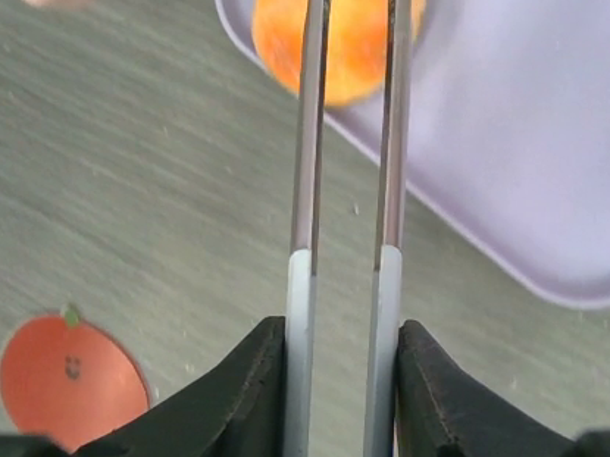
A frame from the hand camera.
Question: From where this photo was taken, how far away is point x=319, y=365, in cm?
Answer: 29.2 cm

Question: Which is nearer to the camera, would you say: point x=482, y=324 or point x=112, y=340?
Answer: Point x=482, y=324

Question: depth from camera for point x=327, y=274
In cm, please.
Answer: 28.7 cm

